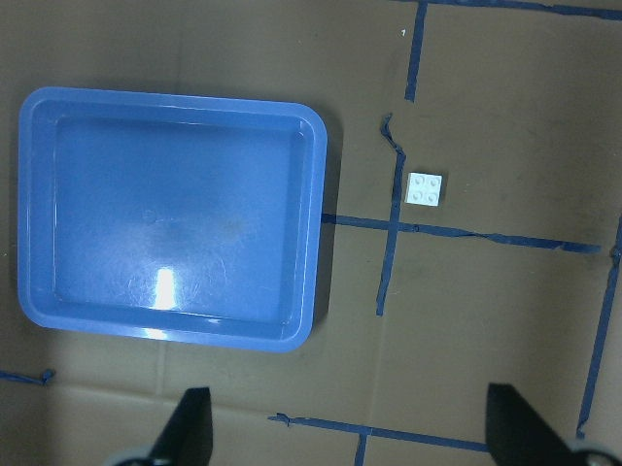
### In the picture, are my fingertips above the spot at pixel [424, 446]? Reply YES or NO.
YES

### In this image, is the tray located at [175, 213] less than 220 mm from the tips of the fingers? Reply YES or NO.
NO

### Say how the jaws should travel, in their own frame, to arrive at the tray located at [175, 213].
170 mm to the left, then 48 mm up, then 358 mm forward

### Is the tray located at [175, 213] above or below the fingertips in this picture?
above

